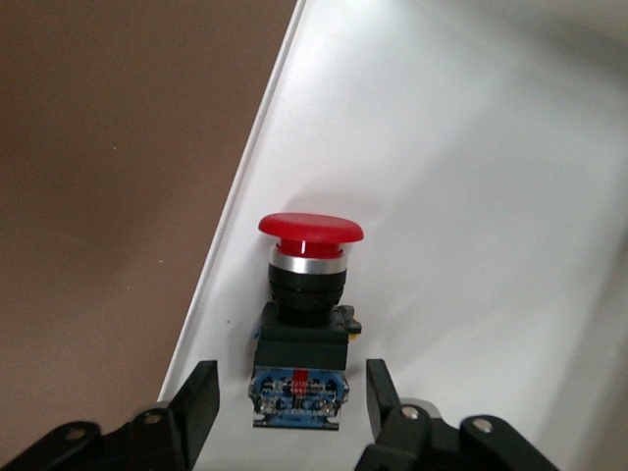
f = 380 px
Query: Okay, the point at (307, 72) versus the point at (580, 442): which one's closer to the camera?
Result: the point at (307, 72)
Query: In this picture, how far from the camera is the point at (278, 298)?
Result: roughly 144 millimetres
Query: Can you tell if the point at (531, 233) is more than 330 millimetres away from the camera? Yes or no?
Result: no
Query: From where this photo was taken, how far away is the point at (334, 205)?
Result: roughly 166 millimetres
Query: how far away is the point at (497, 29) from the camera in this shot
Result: roughly 160 millimetres
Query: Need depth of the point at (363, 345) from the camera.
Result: roughly 175 millimetres
